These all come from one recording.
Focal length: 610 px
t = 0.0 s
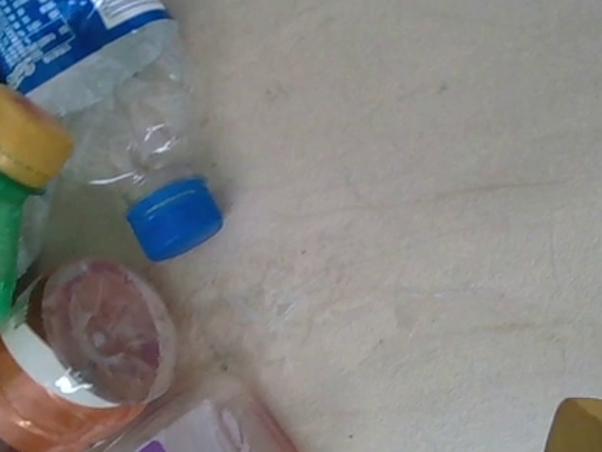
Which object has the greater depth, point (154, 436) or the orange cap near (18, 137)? Point (154, 436).
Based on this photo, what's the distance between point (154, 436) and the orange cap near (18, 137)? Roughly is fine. 4 inches.
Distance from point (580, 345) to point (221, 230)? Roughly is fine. 5 inches.
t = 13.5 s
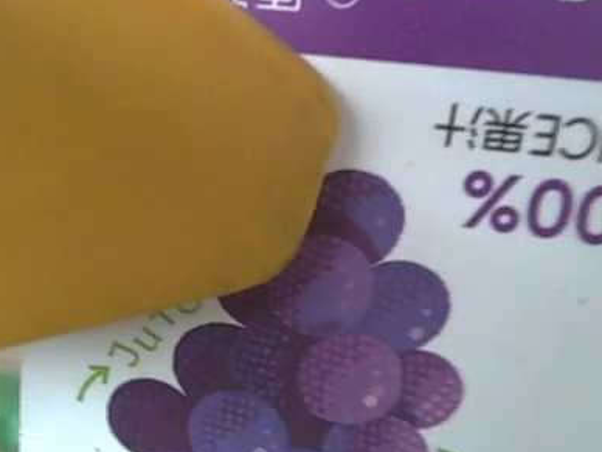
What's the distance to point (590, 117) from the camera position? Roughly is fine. 2 inches.
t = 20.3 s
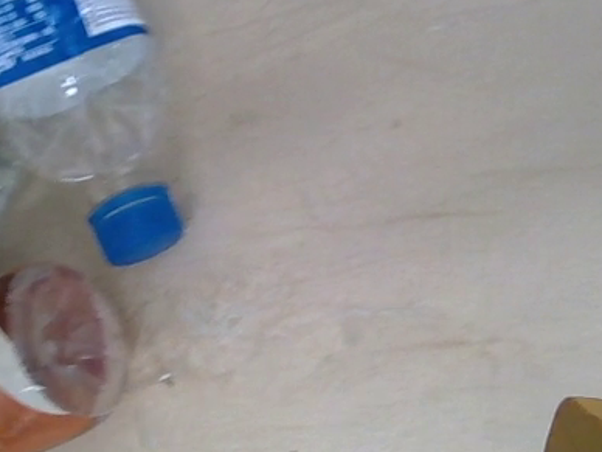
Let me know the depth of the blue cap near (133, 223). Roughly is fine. 8 inches.
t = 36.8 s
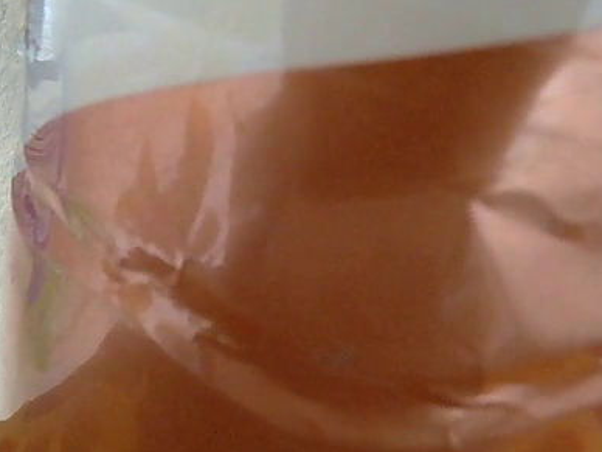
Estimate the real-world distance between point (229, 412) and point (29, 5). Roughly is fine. 3 inches.
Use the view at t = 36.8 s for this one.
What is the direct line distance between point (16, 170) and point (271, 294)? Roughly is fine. 3 inches.
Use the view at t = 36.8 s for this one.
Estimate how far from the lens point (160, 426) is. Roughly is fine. 2 inches.
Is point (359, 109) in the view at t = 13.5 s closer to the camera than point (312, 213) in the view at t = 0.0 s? Yes.
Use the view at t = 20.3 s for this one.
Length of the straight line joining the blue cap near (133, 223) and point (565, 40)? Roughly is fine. 6 inches.
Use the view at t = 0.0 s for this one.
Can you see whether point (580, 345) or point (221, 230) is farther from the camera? Point (221, 230).
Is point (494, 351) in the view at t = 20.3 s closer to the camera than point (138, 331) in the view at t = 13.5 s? No.
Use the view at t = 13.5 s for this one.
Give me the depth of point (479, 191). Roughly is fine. 2 inches.
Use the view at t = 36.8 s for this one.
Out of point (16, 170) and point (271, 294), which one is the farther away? Point (16, 170).
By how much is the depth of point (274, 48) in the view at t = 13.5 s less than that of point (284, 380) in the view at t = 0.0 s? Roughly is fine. 7 inches.
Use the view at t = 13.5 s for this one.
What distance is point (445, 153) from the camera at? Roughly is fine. 2 inches.
